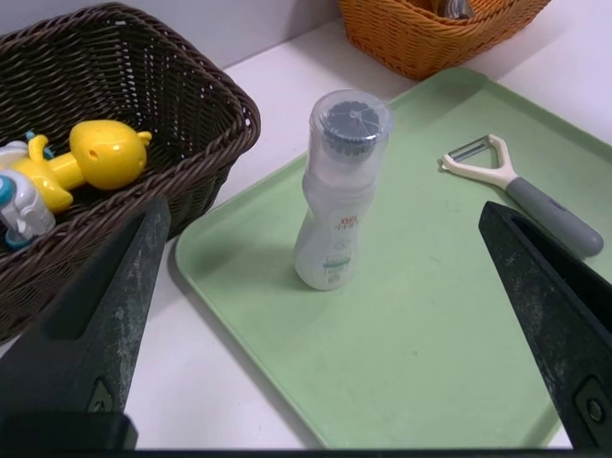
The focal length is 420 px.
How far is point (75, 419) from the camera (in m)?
0.061
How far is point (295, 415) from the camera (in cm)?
26.2
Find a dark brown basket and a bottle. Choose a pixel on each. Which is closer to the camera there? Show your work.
Dark brown basket: at (97, 64), depth ≈ 34.8 cm
Bottle: at (351, 120), depth ≈ 20.0 cm
Compare the depths: 20.0 < 34.8
Closer to the camera: bottle
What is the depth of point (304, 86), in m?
0.461
